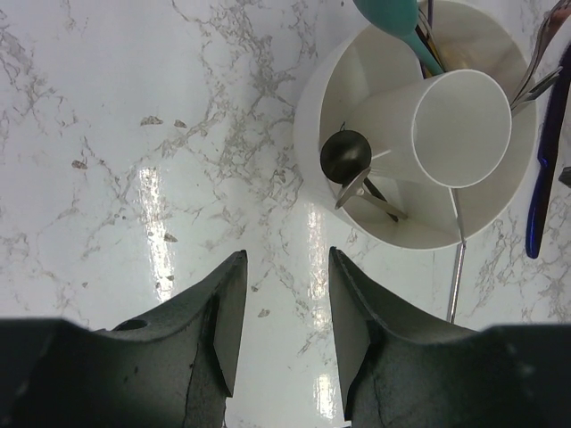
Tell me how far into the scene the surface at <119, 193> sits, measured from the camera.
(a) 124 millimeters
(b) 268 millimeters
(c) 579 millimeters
b

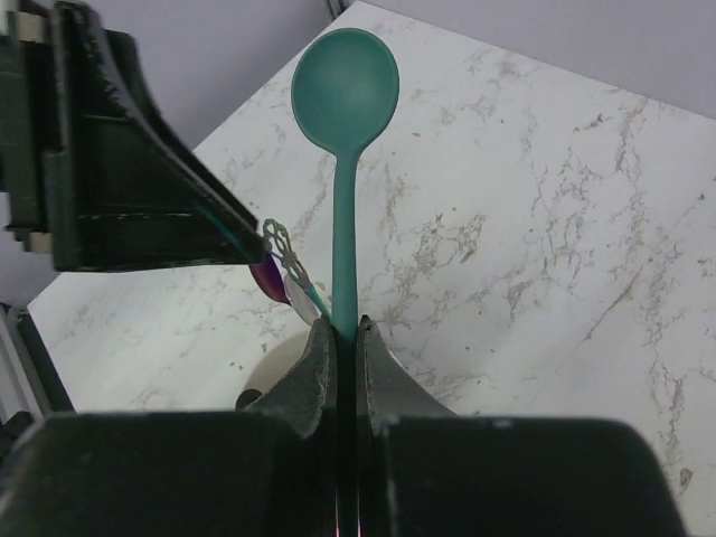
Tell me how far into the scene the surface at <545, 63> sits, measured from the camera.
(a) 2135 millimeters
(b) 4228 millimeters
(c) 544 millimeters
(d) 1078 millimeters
c

